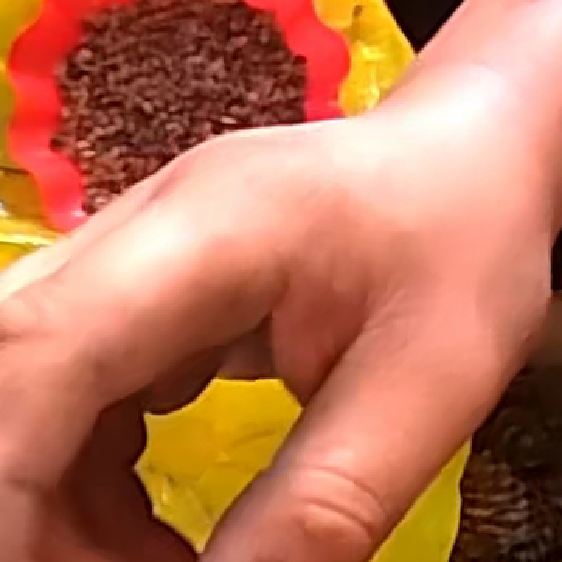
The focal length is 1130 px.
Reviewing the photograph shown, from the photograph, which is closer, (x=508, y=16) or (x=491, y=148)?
(x=491, y=148)

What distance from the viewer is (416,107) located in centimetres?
23.3

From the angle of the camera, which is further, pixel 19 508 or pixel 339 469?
pixel 339 469

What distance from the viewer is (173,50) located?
828 mm

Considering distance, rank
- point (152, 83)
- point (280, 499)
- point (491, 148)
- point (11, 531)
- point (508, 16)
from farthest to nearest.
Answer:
point (152, 83), point (508, 16), point (491, 148), point (280, 499), point (11, 531)

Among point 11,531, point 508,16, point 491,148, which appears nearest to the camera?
point 11,531

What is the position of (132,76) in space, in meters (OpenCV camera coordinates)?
(-0.107, -0.148, 0.832)

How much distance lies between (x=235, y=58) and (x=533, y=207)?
0.627m

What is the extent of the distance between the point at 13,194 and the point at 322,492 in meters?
0.676

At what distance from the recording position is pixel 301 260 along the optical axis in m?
0.187

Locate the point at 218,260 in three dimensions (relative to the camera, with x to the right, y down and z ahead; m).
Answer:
(-0.010, -0.003, 0.178)

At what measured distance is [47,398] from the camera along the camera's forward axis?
16.0cm

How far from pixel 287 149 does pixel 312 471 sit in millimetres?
56

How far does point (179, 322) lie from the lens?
0.174m

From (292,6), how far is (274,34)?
24 mm

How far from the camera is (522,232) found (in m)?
0.219

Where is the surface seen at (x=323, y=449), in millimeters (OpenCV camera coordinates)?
(7, 28, 187)

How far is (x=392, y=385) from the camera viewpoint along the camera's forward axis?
192 millimetres

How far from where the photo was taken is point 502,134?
0.231 m

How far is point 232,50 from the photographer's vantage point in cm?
82.9

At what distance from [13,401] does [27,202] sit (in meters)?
0.682

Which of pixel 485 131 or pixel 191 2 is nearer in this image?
pixel 485 131

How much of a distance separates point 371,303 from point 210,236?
3.2cm
